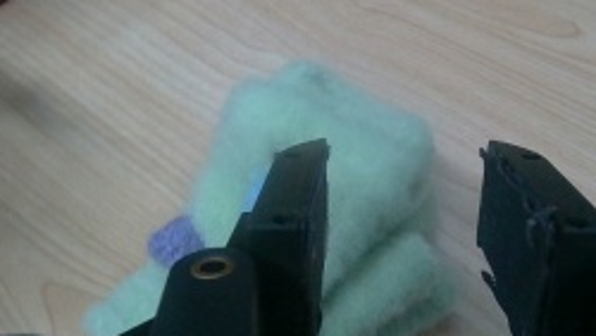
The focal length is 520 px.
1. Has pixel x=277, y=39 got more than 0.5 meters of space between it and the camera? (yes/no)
no
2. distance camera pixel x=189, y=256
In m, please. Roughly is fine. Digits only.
0.07
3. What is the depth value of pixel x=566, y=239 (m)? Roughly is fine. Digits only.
0.07
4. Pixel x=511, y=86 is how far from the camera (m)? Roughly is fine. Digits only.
0.21
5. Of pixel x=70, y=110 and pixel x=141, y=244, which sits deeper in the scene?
pixel x=70, y=110
